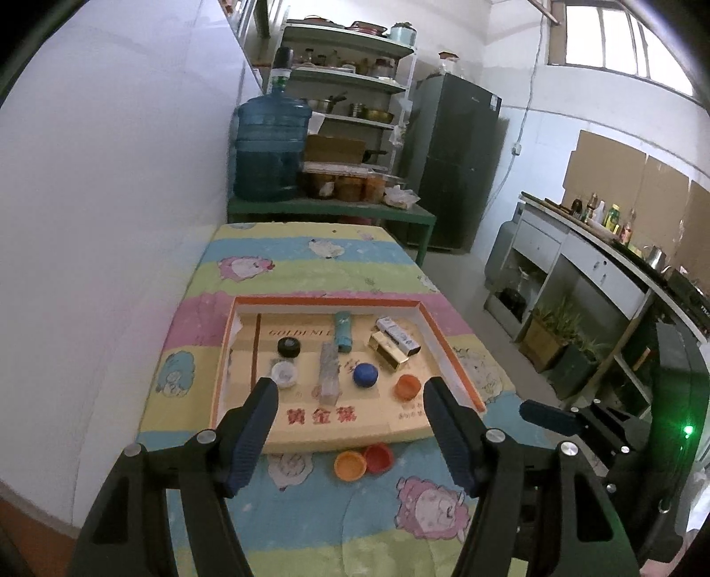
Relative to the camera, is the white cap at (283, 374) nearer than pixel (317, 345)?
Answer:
yep
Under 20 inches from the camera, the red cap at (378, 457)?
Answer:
yep
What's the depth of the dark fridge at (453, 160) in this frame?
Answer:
69.7 inches
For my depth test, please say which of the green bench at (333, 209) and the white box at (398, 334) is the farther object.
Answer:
the green bench
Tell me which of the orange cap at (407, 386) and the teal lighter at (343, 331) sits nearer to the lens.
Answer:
the orange cap
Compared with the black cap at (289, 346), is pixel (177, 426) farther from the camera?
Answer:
nope
